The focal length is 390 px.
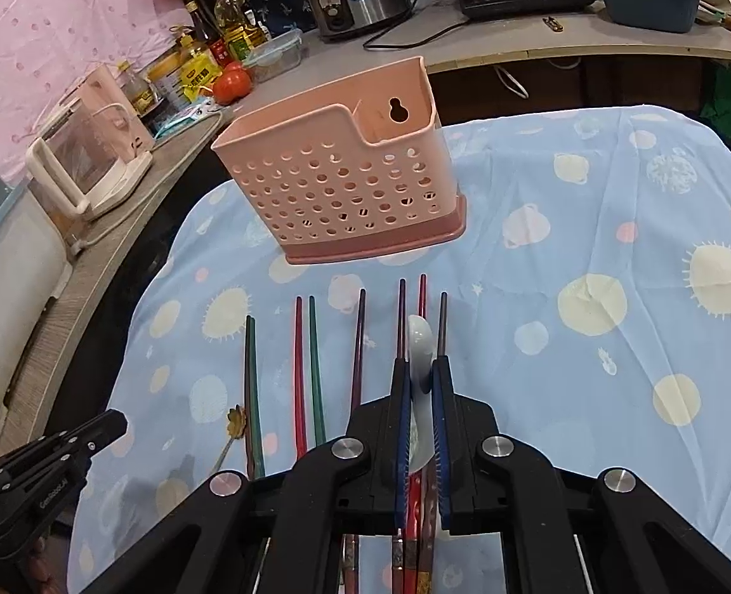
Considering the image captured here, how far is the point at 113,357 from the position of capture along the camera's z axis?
0.751 metres

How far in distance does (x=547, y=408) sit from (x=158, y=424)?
0.341m

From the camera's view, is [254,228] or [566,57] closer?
[254,228]

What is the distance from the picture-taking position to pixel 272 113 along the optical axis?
1.075ft

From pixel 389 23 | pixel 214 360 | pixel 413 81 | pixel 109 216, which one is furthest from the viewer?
pixel 389 23

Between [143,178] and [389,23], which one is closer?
[143,178]

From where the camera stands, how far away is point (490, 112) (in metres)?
0.652

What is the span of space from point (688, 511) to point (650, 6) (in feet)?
2.338

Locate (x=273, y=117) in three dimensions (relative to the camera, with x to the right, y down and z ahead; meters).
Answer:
(-0.090, -0.163, 0.331)

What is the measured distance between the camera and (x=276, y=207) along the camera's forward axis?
0.342 m

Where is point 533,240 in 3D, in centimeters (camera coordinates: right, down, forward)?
(13.4, -4.5, 29.2)

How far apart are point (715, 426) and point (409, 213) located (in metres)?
0.280

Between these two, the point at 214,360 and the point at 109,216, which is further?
the point at 109,216

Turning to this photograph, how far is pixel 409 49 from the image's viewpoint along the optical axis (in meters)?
0.618

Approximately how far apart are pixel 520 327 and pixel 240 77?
0.821 metres

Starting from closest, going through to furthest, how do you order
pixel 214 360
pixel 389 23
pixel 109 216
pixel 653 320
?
pixel 653 320 → pixel 214 360 → pixel 109 216 → pixel 389 23

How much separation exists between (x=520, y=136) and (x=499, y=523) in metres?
0.393

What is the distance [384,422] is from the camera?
0.087 m

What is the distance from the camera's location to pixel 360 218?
33.0 cm

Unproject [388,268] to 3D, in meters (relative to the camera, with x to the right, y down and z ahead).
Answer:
(0.020, -0.025, 0.338)

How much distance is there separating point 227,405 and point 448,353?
0.194m

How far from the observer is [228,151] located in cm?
30.2

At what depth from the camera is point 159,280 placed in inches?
18.52
